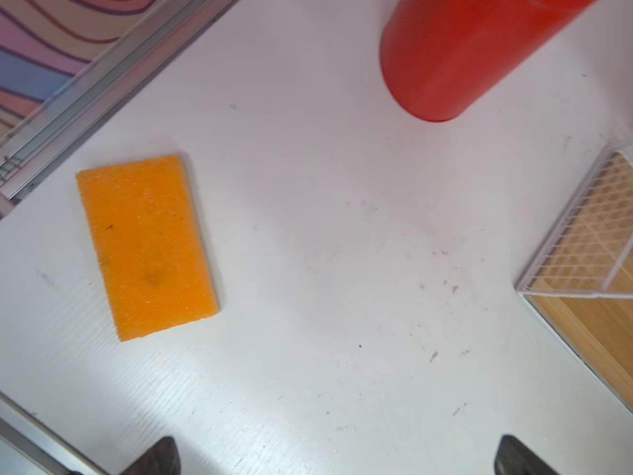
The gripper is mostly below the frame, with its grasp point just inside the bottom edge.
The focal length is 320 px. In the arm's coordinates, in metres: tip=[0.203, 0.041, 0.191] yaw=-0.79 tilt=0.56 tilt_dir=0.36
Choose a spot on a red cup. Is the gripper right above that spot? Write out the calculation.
Red cup: pixel (446, 55)
Spot straight below the gripper: (278, 347)
Gap right in the picture ~ 0.111 m
Gap up in the picture ~ 0.203 m
Picture right, in the arm's axes = (cos(yaw), sin(yaw)) = (cos(-0.79), sin(-0.79)) = (0.704, -0.710)
Picture up, in the arm's axes = (-sin(yaw), cos(yaw)) = (0.710, 0.704)
Move = gap right * picture right + gap up * picture up = 0.111 * (0.704, -0.710) + 0.203 * (0.710, 0.704) = (0.222, 0.064) m
New position = tip + move = (0.203, 0.041) + (0.222, 0.064) = (0.425, 0.105) m
Length of the move = sqrt(0.222**2 + 0.064**2) = 0.231 m
Lined up (within 0.02 m)? 0.231 >= 0.02, so no
